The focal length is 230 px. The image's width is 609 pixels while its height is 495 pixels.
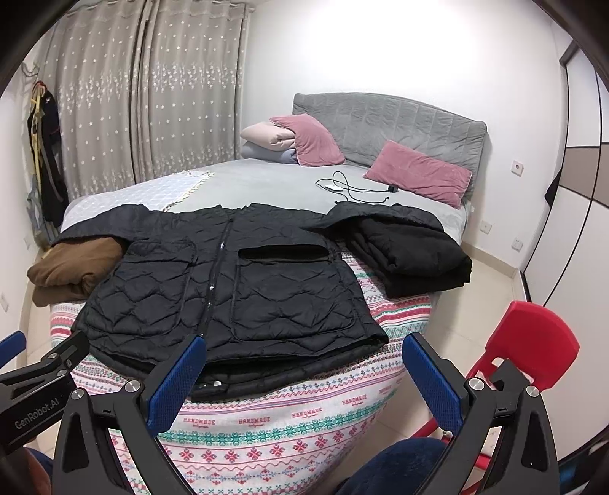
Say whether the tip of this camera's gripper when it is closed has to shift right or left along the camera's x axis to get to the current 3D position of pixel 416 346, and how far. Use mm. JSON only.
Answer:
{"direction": "right", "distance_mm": 52}

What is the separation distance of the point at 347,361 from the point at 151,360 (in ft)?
0.930

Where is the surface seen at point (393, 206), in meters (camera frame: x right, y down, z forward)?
(0.261, -0.182, 0.648)

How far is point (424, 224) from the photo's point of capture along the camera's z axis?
1.835 ft

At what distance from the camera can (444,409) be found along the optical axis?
2.59 inches

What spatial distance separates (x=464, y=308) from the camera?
1.016 m

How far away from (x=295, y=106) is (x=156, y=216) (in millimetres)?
1870

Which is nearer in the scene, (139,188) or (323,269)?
(323,269)

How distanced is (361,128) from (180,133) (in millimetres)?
1754

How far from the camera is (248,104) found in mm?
2320

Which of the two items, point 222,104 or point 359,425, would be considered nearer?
point 359,425

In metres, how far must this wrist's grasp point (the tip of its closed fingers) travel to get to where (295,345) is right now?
0.220

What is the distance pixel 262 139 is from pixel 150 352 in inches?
65.44

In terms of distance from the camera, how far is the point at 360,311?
0.394 metres

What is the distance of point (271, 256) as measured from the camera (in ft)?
1.640

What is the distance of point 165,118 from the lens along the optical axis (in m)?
1.635

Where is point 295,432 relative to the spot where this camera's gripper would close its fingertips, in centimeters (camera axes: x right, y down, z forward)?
(-1.3, 16.3, 10.5)

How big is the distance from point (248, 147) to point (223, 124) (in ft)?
2.856

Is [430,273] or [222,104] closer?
[430,273]

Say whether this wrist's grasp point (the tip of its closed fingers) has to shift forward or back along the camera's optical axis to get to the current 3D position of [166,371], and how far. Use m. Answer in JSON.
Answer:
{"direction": "back", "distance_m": 0.053}

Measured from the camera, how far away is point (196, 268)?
45.5 cm

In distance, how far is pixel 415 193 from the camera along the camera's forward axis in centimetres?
123.9

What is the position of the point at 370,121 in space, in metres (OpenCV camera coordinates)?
(0.496, -1.111, 1.495)

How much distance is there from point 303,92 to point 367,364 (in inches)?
92.55

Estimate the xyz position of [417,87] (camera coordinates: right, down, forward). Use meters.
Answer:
(0.801, -1.290, 1.175)

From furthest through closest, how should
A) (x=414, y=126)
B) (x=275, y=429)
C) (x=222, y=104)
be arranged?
(x=222, y=104), (x=414, y=126), (x=275, y=429)

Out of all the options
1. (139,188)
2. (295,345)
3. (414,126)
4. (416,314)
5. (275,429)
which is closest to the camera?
(275,429)
